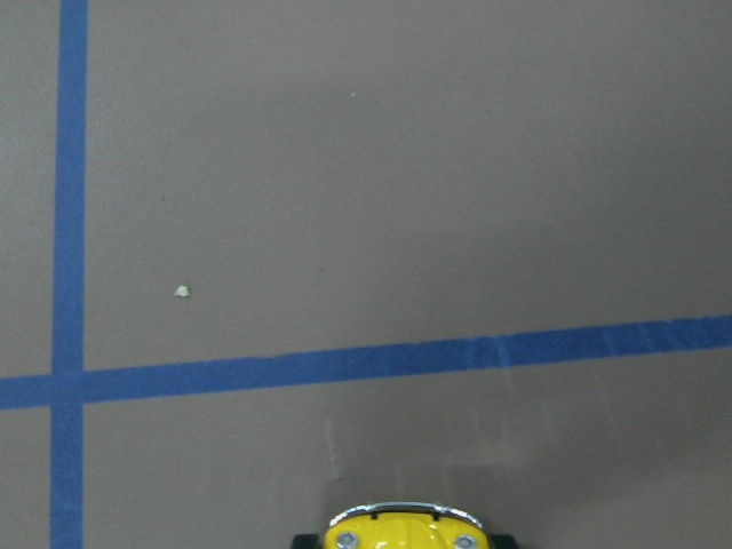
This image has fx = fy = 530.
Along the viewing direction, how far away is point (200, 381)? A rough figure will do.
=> Looks like 17 centimetres.
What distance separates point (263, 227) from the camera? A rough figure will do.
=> It's about 18 centimetres away.
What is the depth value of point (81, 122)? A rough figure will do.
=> I'd estimate 19 centimetres.
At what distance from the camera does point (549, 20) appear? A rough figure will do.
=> Around 19 centimetres.
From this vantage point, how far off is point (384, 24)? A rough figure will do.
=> Somewhere near 19 centimetres.
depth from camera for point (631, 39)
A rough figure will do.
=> It's about 19 centimetres away.
